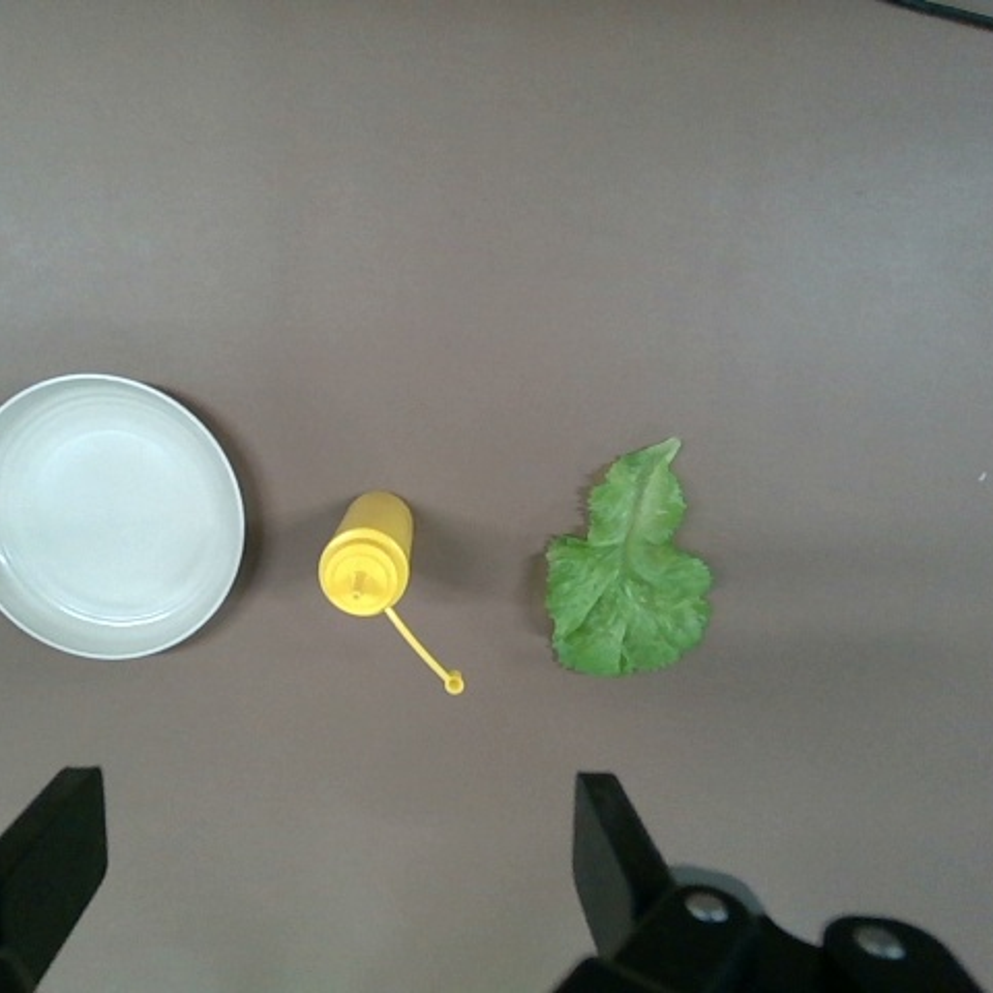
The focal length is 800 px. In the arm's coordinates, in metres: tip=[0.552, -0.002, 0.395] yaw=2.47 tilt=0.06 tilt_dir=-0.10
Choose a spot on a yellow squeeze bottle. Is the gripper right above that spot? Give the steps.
Yellow squeeze bottle: at (365, 559)
Going straight down, the gripper lands at: (407, 508)
Gap right in the image ~ -0.019 m
Gap up in the image ~ -0.007 m
Image right, in the arm's axes = (cos(yaw), sin(yaw)) = (cos(2.47), sin(2.47)) = (-0.783, 0.622)
Image up, in the arm's axes = (-sin(yaw), cos(yaw)) = (-0.622, -0.783)
Move = gap right * image right + gap up * image up = -0.019 * (-0.783, 0.622) + (-0.007) * (-0.622, -0.783) = (0.019, -0.006) m
Target = tip + move = (0.552, -0.002) + (0.019, -0.006) = (0.571, -0.008) m
Length of the move = sqrt(0.019**2 + (-0.006)**2) = 0.01992 m
Lined up (within 0.02 m)? 0.01992 < 0.02, so yes
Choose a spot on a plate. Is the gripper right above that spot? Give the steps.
Plate: at (98, 491)
Going straight down, the gripper lands at: (407, 508)
Gap right in the image ~ -0.217 m
Gap up in the image ~ 0.010 m
Image right, in the arm's axes = (cos(yaw), sin(yaw)) = (cos(2.47), sin(2.47)) = (-0.783, 0.622)
Image up, in the arm's axes = (-sin(yaw), cos(yaw)) = (-0.622, -0.783)
Move = gap right * image right + gap up * image up = -0.217 * (-0.783, 0.622) + 0.010 * (-0.622, -0.783) = (0.164, -0.143) m
Target = tip + move = (0.552, -0.002) + (0.164, -0.143) = (0.716, -0.145) m
Length of the move = sqrt(0.164**2 + (-0.143)**2) = 0.218 m
Lined up (within 0.02 m)? 0.218 >= 0.02, so no
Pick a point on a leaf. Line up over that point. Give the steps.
Leaf: at (627, 605)
Going straight down, the gripper lands at: (407, 508)
Gap right in the image ~ 0.148 m
Gap up in the image ~ -0.070 m
Image right, in the arm's axes = (cos(yaw), sin(yaw)) = (cos(2.47), sin(2.47)) = (-0.783, 0.622)
Image up, in the arm's axes = (-sin(yaw), cos(yaw)) = (-0.622, -0.783)
Move = gap right * image right + gap up * image up = 0.148 * (-0.783, 0.622) + (-0.070) * (-0.622, -0.783) = (-0.072, 0.147) m
Target = tip + move = (0.552, -0.002) + (-0.072, 0.147) = (0.480, 0.145) m
Length of the move = sqrt((-0.072)**2 + 0.147**2) = 0.164 m
Lined up before the move (within 0.02 m)? 0.164 >= 0.02, so no
